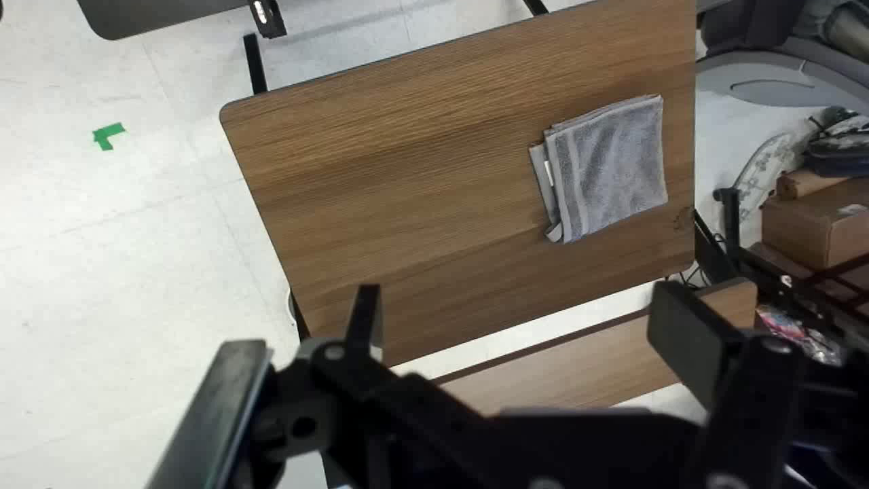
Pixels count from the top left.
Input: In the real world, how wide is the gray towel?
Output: 20.5cm
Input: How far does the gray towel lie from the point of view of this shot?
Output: 74.4cm
